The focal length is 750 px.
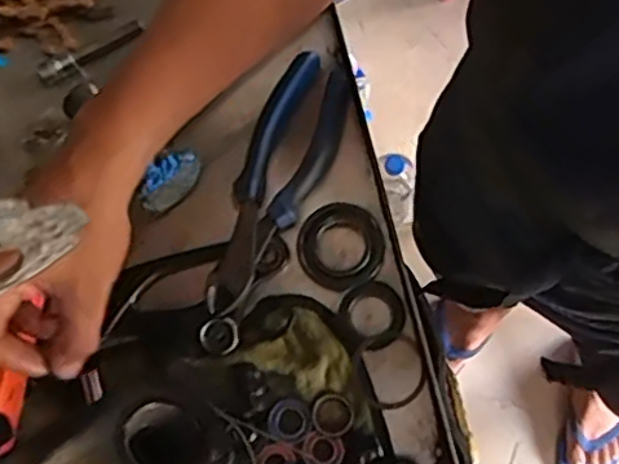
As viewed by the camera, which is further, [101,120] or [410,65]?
[410,65]

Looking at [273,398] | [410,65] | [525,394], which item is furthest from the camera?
[410,65]

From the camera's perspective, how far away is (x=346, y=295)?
52.5 centimetres

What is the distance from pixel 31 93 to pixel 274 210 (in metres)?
0.221

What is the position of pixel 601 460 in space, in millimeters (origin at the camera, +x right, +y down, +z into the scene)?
(501, 392, 1266)

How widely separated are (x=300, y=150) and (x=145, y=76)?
0.580ft

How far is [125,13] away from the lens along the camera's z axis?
0.589 meters

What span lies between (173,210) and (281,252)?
8.5cm

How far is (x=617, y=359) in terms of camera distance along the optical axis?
1.763 feet

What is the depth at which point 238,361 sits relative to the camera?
51.5 cm

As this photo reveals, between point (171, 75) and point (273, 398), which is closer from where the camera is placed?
point (171, 75)

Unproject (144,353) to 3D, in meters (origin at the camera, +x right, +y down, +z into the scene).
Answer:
(-0.115, 0.084, 0.526)

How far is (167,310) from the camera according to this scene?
0.536 metres

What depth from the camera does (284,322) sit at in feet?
1.722

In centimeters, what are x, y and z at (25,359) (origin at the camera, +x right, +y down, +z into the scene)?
(-16.4, 7.4, 44.1)

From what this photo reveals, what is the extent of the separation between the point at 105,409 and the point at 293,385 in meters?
0.127

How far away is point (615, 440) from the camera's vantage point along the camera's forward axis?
1260 mm

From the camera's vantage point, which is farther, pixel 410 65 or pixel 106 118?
pixel 410 65

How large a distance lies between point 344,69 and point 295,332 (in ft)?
0.642

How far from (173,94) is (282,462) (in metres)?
0.251

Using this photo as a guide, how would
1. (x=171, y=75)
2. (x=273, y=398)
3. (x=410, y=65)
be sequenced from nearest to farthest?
(x=171, y=75)
(x=273, y=398)
(x=410, y=65)

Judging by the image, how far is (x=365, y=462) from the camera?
1.589ft

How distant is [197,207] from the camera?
556 mm
